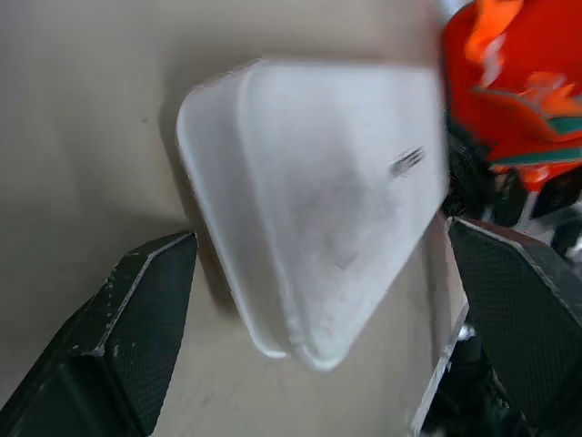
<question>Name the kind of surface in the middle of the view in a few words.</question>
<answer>A plain, beige-grey flat surface.</answer>
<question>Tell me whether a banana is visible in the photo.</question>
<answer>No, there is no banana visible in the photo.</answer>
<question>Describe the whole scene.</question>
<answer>A white, rounded-corner box-like object with a small dark mark sits on a plain beige-grey surface, between two dark gripper fingers. Bright red and orange items with some green are blurred in the upper right, with dark clutter below them.</answer>
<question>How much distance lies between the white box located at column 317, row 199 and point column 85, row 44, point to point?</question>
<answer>6.9 cm.</answer>
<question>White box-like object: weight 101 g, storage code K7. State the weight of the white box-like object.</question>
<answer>The white box-like object weighs 101 g.</answer>
